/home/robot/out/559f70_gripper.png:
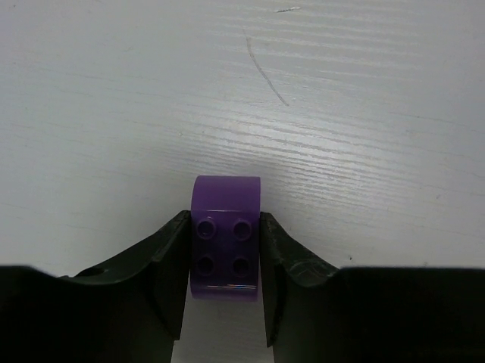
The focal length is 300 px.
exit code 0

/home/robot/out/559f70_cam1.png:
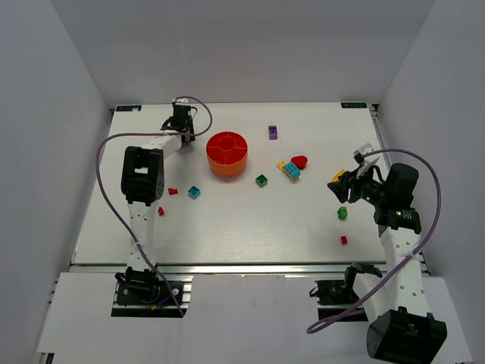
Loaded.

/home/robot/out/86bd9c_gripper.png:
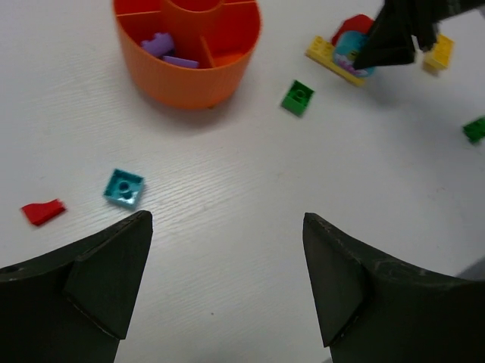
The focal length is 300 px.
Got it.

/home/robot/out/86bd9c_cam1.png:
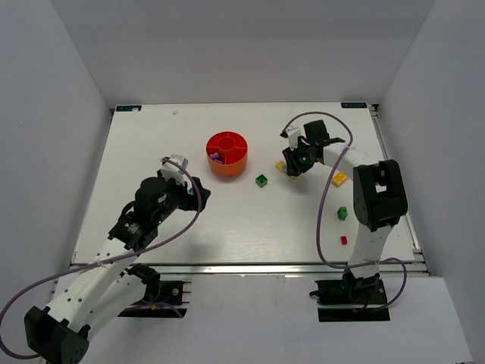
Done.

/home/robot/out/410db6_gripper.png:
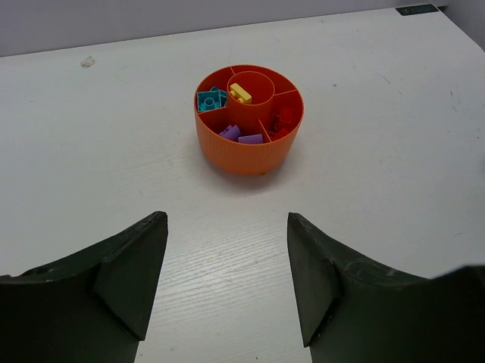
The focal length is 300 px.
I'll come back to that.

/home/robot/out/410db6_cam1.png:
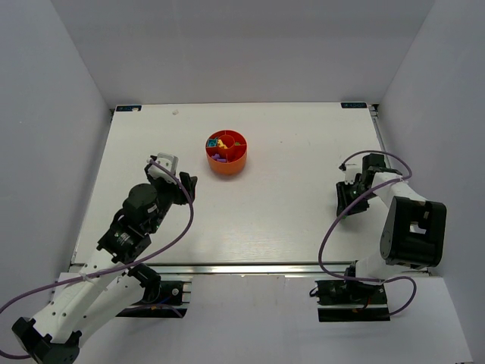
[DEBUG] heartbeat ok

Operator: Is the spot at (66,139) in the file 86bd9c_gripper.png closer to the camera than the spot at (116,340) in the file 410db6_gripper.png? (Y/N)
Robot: N.
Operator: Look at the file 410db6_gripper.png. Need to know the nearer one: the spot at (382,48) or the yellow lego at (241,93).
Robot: The yellow lego at (241,93).
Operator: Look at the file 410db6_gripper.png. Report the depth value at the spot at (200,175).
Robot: 45.1 cm.
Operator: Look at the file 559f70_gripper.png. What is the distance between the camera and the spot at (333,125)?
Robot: 14.8 cm.
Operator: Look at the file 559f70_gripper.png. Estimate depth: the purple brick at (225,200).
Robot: 13.2 cm.
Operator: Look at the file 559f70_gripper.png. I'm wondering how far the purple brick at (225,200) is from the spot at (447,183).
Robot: 11.0 cm.
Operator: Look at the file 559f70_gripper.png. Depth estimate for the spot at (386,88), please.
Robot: 14.6 cm.
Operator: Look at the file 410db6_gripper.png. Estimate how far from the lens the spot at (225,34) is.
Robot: 62.4 cm.
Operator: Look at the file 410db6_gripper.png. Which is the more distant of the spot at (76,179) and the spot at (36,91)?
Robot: The spot at (36,91).
